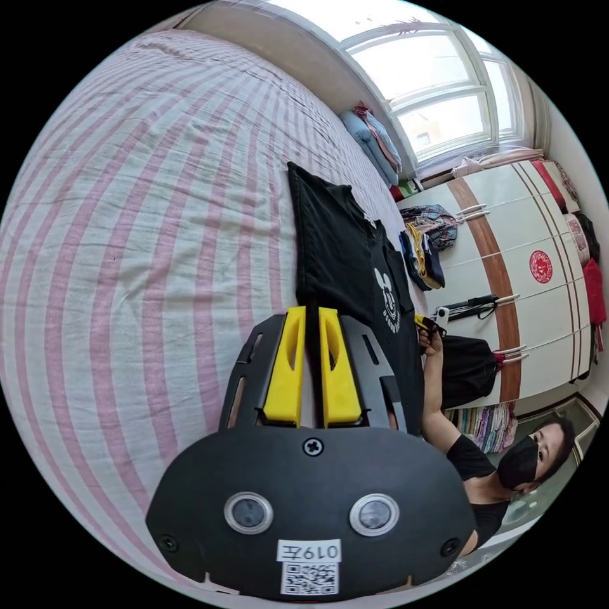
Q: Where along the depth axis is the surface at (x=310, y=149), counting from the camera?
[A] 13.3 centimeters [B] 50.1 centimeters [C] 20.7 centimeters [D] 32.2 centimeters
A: D
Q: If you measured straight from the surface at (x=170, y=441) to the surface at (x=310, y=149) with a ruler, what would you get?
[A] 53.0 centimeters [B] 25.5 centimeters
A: A
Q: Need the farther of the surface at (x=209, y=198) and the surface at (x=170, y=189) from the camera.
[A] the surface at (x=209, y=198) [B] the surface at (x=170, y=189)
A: A
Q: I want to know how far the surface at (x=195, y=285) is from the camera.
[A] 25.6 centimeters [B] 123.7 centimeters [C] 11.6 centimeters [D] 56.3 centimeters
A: C
